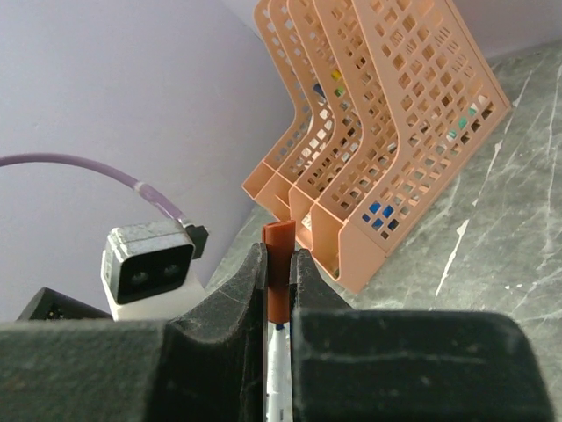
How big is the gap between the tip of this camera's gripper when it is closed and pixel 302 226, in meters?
0.46

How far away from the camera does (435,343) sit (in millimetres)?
33

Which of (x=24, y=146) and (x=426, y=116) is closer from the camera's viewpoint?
(x=426, y=116)

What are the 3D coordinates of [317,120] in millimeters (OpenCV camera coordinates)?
(63, -155, 654)

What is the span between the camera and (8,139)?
0.63 m

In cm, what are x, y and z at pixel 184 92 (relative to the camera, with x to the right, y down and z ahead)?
(-19.3, -23.8, 77.5)

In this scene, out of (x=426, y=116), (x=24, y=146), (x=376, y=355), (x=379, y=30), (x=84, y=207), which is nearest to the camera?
(x=376, y=355)

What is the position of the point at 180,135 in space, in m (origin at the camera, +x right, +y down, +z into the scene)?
(-0.201, -0.151, 0.777)

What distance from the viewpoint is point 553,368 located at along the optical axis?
0.977 ft

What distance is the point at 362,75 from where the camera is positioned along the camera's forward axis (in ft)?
1.57

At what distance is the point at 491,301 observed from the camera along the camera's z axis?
0.36m

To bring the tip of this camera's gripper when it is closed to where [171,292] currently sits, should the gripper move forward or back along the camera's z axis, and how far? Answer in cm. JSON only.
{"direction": "forward", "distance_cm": 8.8}

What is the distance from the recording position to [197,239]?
0.23 metres

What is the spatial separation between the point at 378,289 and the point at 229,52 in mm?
605

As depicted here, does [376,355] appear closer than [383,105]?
Yes

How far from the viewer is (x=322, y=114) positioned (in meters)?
0.66

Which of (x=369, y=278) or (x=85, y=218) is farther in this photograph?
(x=85, y=218)

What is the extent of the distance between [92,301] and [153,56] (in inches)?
18.57

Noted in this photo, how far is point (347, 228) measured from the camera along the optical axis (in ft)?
1.48

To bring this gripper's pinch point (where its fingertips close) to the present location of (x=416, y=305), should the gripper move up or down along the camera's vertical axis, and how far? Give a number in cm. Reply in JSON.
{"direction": "down", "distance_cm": 8.8}

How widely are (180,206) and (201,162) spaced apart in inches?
3.99

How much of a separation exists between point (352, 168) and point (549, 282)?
26.6cm

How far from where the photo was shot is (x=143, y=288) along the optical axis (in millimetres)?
222

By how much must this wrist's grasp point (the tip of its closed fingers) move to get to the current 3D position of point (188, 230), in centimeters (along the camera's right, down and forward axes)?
(-5.8, -0.6, 8.4)

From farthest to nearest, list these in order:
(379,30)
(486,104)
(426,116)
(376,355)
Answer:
(486,104) > (426,116) > (379,30) > (376,355)

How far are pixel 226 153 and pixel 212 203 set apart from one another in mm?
112

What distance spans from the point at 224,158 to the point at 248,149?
0.206 ft
